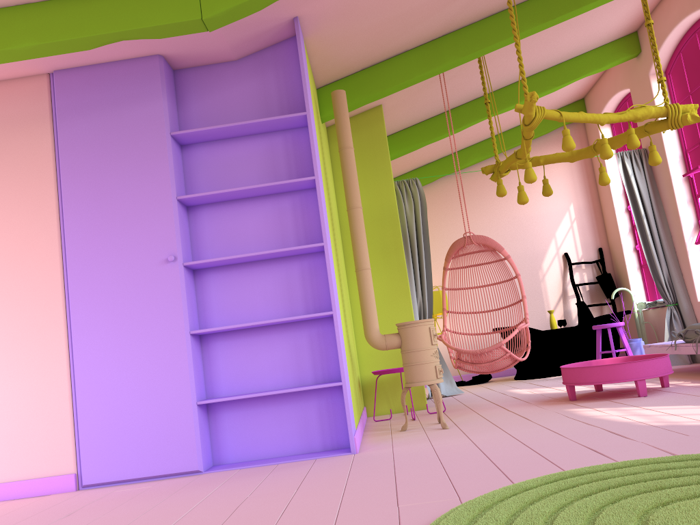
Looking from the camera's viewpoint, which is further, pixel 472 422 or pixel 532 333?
pixel 532 333

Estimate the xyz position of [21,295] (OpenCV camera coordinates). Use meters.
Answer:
(-2.27, 0.18, 4.18)

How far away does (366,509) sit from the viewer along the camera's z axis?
98.0 inches

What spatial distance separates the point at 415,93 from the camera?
663 centimetres

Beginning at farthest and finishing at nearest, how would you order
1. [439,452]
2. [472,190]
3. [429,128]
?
[472,190], [429,128], [439,452]

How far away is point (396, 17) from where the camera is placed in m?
4.91

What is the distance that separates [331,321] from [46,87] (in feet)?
8.74

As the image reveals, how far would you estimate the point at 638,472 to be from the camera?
2.29 metres

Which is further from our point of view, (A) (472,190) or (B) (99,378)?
(A) (472,190)

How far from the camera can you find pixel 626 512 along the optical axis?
1815 millimetres

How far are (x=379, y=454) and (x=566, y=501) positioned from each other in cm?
185

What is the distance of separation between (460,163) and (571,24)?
10.6 ft

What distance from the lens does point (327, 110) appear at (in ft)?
18.1

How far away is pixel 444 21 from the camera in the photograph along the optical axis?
531 cm

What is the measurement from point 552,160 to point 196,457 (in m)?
4.13

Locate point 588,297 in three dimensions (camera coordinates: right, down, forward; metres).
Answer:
(3.67, 0.42, 9.33)

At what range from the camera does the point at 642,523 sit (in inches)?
68.7

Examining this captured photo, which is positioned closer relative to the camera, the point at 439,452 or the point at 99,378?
the point at 439,452

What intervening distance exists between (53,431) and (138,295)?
1.05m

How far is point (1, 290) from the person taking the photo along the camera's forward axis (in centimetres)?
419

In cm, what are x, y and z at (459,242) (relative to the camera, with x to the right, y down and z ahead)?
(105, -26, 583)

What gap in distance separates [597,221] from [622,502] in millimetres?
8255

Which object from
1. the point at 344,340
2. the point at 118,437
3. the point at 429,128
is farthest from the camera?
the point at 429,128
